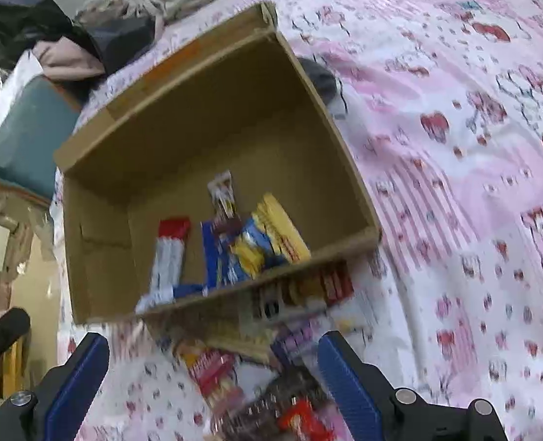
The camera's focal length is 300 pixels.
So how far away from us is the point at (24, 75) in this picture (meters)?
0.648 m

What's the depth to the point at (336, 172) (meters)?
0.276 m

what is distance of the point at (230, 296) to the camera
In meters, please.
0.276 m

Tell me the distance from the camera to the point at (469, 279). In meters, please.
0.192 m

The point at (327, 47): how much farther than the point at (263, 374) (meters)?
0.129 m

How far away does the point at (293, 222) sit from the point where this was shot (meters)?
0.279 m

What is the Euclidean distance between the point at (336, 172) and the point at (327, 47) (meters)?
0.216 m

